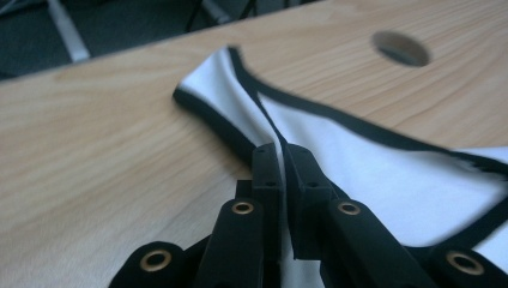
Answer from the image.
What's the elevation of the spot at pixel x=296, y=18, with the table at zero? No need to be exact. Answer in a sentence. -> Measured up from the table, the spot at pixel x=296, y=18 is at 0 in.
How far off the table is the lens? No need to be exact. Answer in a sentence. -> The lens's height over the table is 4 in.
